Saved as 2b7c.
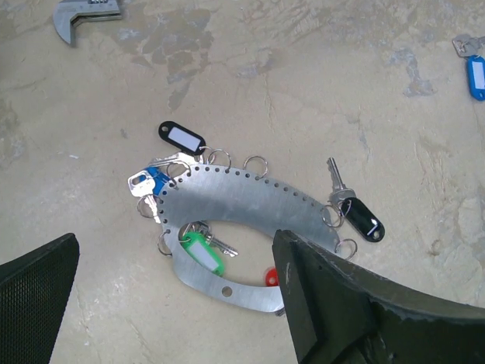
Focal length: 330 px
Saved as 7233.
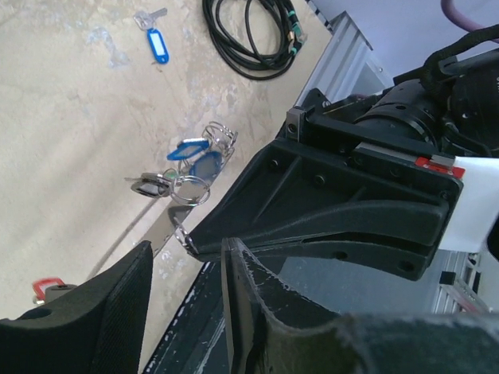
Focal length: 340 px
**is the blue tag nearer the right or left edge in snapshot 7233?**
Left

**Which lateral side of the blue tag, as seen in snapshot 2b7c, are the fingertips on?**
Left

